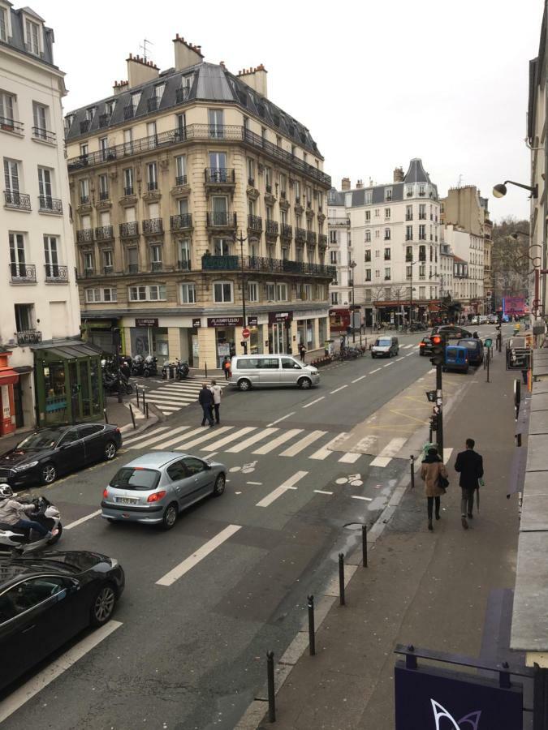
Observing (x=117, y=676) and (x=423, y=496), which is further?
(x=423, y=496)

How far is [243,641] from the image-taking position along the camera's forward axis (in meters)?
7.68

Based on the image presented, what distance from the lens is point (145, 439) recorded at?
20922 mm

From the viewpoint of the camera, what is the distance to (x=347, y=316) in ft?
249

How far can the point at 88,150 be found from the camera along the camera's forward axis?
45.0 meters

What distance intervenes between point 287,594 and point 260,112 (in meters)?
41.8

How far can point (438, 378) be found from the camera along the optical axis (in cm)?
1527

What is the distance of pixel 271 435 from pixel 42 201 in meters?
13.7

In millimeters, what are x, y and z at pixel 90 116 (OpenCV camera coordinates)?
(-15079, -20450, 46344)

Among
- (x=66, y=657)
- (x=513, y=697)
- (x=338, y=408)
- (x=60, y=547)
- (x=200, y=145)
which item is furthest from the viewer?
(x=200, y=145)

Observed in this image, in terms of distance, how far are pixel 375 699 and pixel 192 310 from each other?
34478 mm

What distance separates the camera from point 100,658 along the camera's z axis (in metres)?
7.42

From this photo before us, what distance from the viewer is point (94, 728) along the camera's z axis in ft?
20.1

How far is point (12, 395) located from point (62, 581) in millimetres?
15973

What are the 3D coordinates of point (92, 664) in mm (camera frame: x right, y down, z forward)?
(-2349, 3876, 7285)

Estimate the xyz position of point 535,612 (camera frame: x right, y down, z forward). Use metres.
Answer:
(1.84, 1.75, 3.98)

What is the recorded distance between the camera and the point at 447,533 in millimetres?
11078

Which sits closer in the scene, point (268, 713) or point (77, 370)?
point (268, 713)

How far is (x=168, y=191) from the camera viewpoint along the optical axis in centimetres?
4000

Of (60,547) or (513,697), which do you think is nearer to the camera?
(513,697)

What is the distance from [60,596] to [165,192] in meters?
36.5

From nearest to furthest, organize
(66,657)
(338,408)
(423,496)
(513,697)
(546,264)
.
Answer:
(513,697) < (66,657) < (423,496) < (546,264) < (338,408)

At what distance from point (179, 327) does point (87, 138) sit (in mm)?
17868
